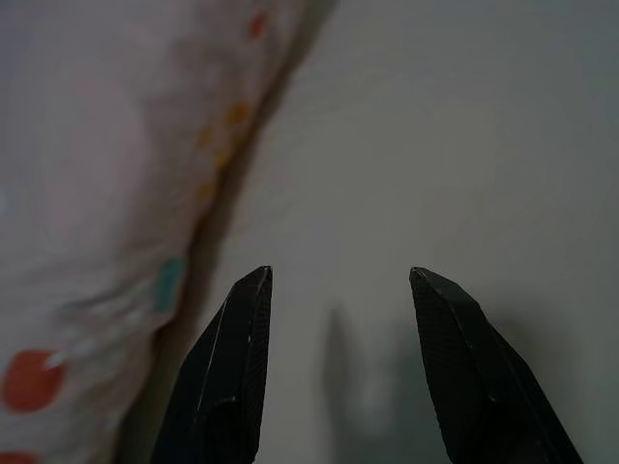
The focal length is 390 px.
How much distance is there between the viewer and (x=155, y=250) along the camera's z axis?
21.2 cm

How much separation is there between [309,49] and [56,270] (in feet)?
0.895

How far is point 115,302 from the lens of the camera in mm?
193

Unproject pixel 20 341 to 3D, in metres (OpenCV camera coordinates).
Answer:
(-0.126, 0.051, 0.170)

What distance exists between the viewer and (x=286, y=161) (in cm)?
29.3

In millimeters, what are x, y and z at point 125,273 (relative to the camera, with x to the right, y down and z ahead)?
(-93, 24, 197)

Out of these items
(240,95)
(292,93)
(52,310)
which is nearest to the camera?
(52,310)

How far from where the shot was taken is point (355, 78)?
0.992 feet

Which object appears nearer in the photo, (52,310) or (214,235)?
(52,310)

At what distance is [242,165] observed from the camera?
0.313m

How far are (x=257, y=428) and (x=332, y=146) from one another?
221 mm

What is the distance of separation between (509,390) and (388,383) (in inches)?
4.82

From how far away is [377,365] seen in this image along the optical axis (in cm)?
18.8

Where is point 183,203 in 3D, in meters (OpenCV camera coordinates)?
(-0.074, -0.013, 0.230)

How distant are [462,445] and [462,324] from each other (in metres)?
0.023

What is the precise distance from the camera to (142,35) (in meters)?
0.206

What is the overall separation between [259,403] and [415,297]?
5.2 cm

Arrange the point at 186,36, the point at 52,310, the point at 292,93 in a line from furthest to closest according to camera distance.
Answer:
the point at 292,93 > the point at 186,36 > the point at 52,310

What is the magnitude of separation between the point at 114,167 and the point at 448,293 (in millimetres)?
173

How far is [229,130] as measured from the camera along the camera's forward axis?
0.263m

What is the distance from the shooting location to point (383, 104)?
0.898 feet

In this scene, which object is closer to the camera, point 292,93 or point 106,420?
point 106,420

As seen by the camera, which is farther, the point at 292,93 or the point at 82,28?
the point at 292,93
